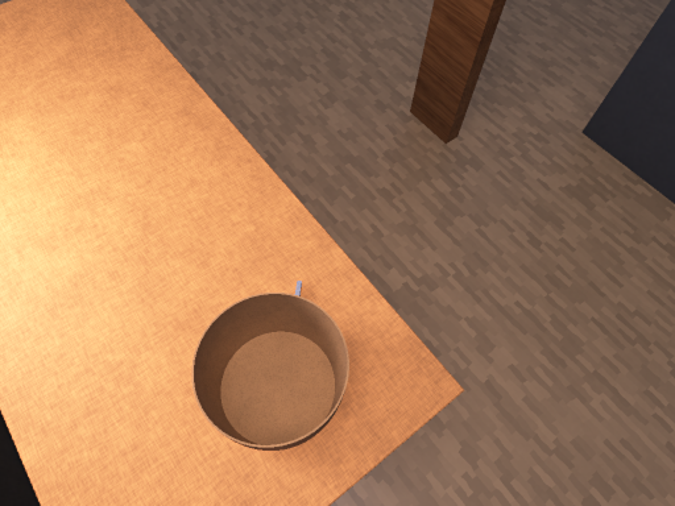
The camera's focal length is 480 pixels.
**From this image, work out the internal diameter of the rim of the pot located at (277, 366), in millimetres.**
205

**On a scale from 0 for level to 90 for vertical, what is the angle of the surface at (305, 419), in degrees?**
0

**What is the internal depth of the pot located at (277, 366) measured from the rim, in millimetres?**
123

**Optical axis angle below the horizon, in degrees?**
61

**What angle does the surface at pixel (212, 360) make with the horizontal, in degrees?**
83

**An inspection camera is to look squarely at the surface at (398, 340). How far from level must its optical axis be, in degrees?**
90

